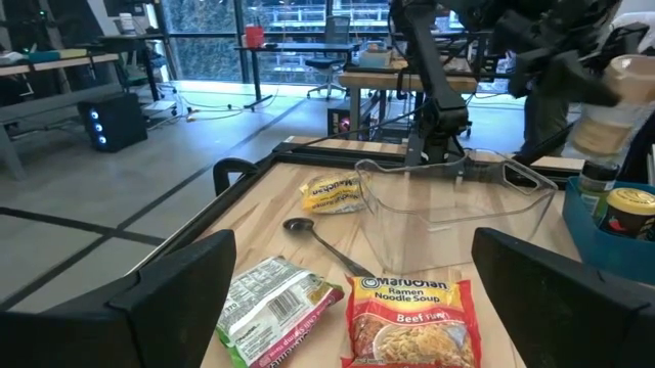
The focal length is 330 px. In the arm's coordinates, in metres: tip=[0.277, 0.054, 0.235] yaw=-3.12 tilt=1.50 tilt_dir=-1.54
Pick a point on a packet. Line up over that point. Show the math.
Packet: at (412, 322)
Where the gripper would land: below the image
Gap right in the image ~ 0.068 m
Gap up in the image ~ 0.155 m
Image right, in the arm's axes = (cos(yaw), sin(yaw)) = (cos(-3.12), sin(-3.12)) = (-1.000, -0.022)
Image up, in the arm's axes = (-sin(yaw), cos(yaw)) = (0.022, -1.000)
Move = gap right * image right + gap up * image up = 0.068 * (-1.000, -0.022) + 0.155 * (0.022, -1.000) = (-0.065, -0.156) m
New position = tip + move = (0.277, 0.054) + (-0.065, -0.156) = (0.212, -0.102) m
Length of the move = sqrt((-0.065)**2 + (-0.156)**2) = 0.169 m
Lined up already (within 0.02 m)? 0.169 >= 0.02, so no
